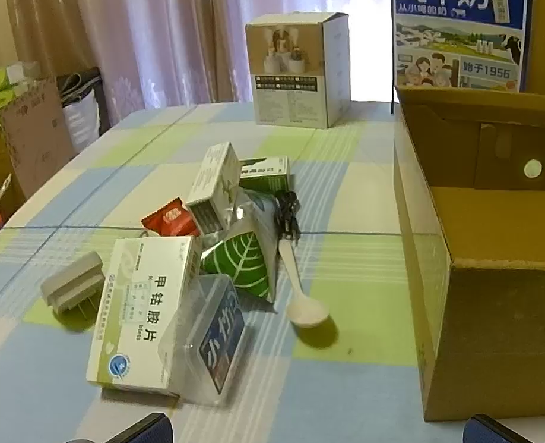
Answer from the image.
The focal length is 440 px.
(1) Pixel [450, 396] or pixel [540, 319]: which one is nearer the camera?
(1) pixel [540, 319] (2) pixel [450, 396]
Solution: (1) pixel [540, 319]
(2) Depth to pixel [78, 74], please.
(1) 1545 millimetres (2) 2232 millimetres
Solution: (1) 1545 millimetres
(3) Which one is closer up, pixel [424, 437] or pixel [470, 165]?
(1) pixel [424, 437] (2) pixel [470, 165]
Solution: (1) pixel [424, 437]
